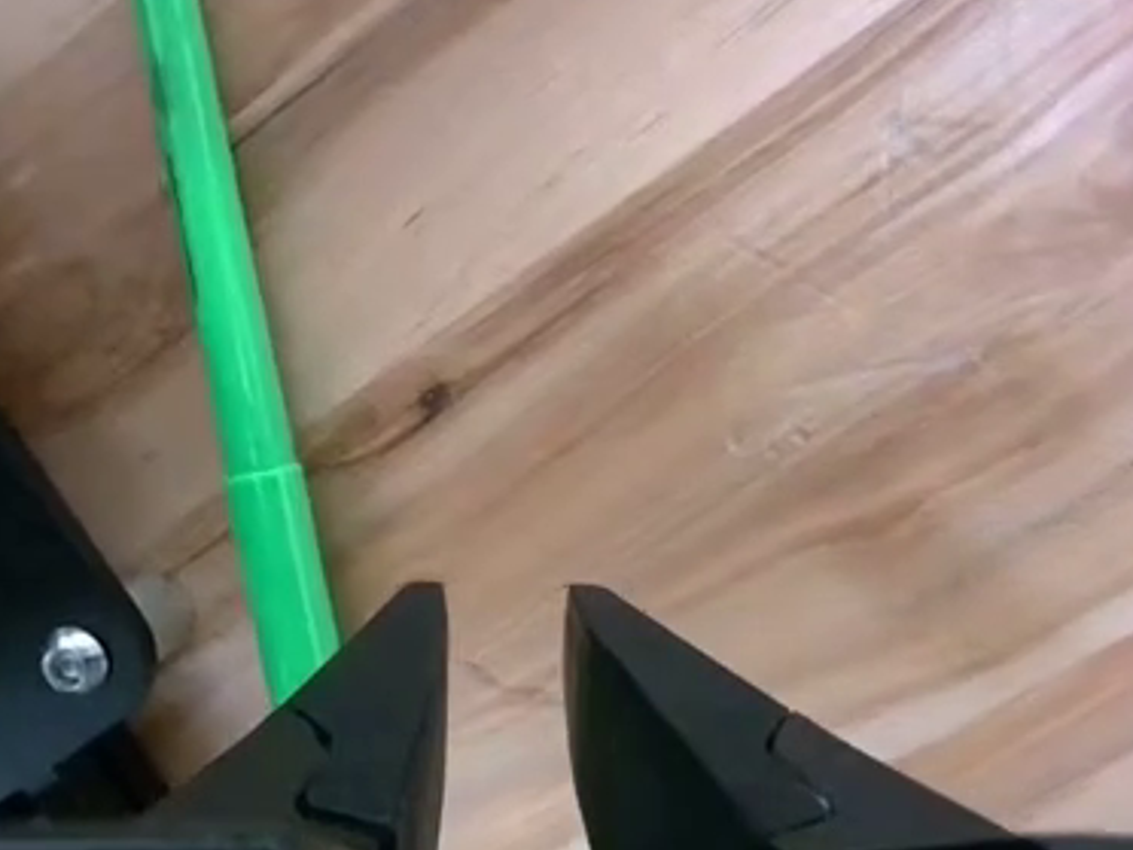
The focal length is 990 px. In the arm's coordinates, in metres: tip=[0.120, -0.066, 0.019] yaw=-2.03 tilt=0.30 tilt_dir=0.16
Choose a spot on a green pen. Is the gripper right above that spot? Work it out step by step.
Green pen: at (272, 513)
Going straight down, the gripper lands at: (544, 562)
Gap right in the image: about -0.038 m
Gap up in the image: about 0.008 m
Image right, in the arm's axes = (cos(yaw), sin(yaw)) = (cos(-2.03), sin(-2.03)) = (-0.443, -0.896)
Image up, in the arm's axes = (-sin(yaw), cos(yaw)) = (0.896, -0.443)
Move = gap right * image right + gap up * image up = -0.038 * (-0.443, -0.896) + 0.008 * (0.896, -0.443) = (0.024, 0.031) m
New position = tip + move = (0.120, -0.066) + (0.024, 0.031) = (0.144, -0.035) m
Length of the move = sqrt(0.024^2 + 0.031^2) = 0.039 m
Lined up (within 0.02 m)? 0.039 >= 0.02, so no
